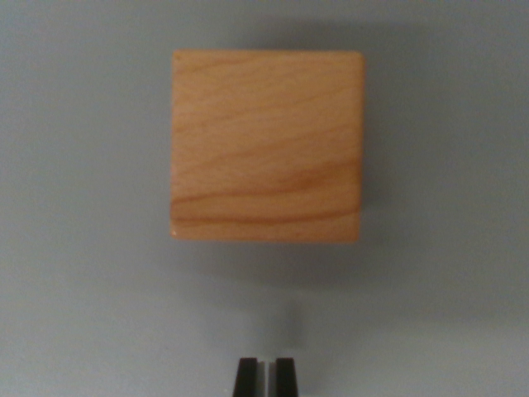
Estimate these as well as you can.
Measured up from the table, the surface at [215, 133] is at 1.7 in.
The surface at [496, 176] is 0.0 in above the table.
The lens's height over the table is 6.3 in.
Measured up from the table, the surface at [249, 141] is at 1.7 in.
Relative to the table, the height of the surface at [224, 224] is 1.7 in.
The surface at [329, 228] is 1.7 in above the table.
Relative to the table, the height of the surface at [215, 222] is 1.7 in.
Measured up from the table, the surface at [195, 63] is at 1.7 in.
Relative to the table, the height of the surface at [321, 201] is 1.7 in.
